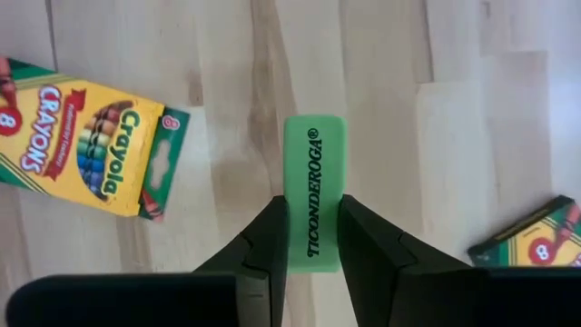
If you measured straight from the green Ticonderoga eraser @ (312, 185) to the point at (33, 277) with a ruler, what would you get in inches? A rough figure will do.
8 inches.
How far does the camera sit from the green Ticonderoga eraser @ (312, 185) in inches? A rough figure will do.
4 inches.
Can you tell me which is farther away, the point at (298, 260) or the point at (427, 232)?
The point at (427, 232).
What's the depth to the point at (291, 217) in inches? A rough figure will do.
4 inches.
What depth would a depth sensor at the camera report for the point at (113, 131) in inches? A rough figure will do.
7 inches.
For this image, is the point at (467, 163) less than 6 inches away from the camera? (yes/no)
No.
